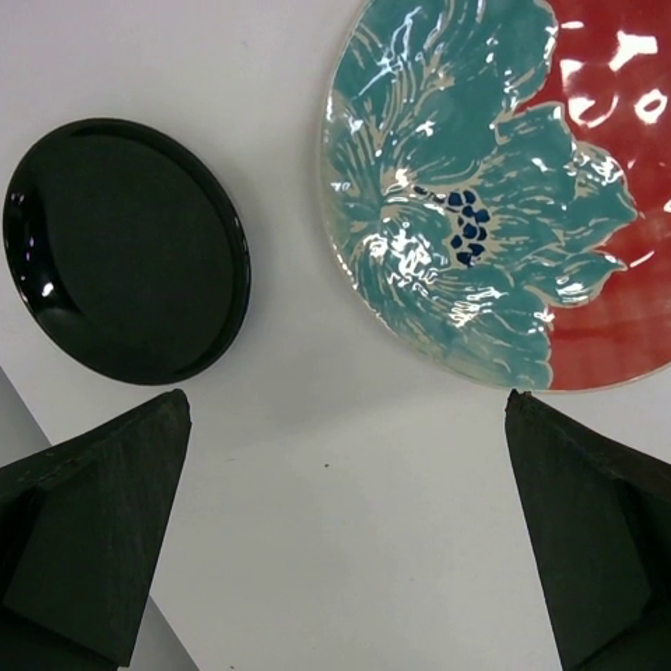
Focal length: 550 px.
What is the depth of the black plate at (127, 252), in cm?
29.0
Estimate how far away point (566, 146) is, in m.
0.25
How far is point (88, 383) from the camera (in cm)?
35.9
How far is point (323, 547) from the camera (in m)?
0.37
